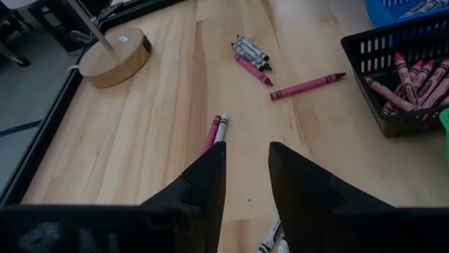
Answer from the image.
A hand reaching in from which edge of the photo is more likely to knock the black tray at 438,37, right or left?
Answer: right
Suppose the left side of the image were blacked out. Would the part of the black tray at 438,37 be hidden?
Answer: no
